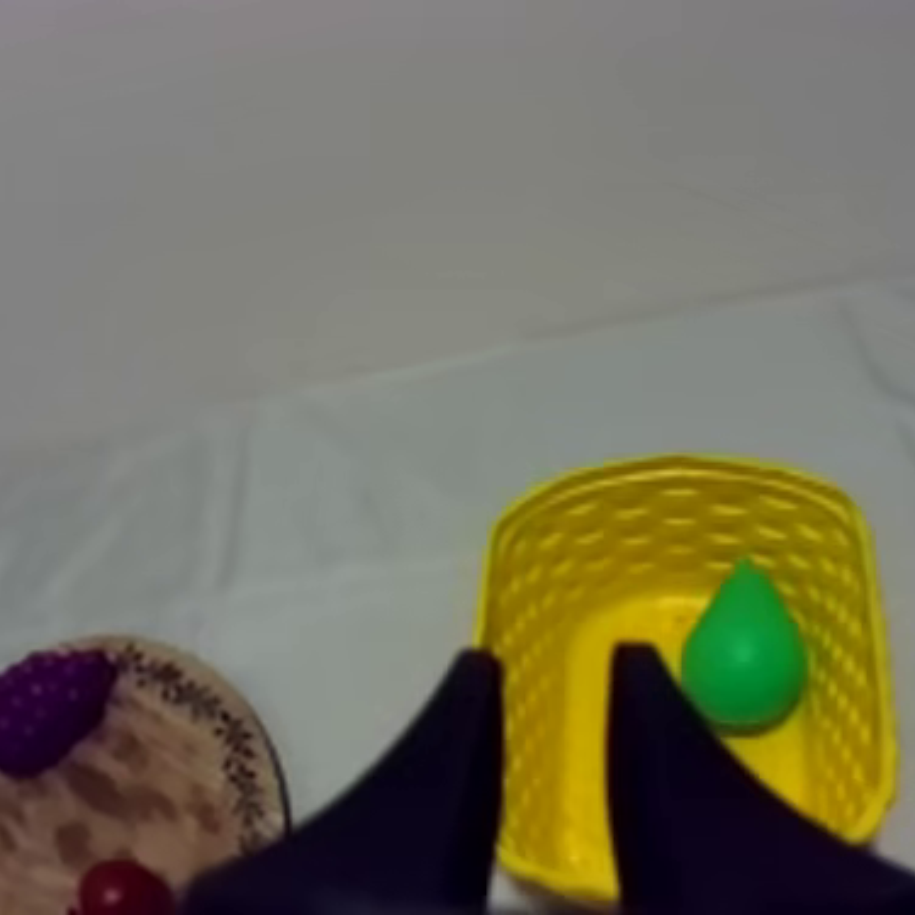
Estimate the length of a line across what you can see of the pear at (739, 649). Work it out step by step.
Actual size: about 6.4 cm
Opposite edges: (700, 619), (801, 695)
Apparent size = sqrt((801 - 700)^2 + (695 - 619)^2) = 126 px
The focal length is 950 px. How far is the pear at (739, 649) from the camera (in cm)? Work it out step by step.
Distance = focal length * actual size / apparent size = 950 * 6.4 / 126 = 48.3 cm
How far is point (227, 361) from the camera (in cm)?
66.3
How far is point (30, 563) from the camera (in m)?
0.605
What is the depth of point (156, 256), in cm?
59.3
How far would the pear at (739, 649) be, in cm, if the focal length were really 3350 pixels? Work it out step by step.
Distance = focal length * actual size / apparent size = 3350 * 6.4 / 126 = 170.2 cm
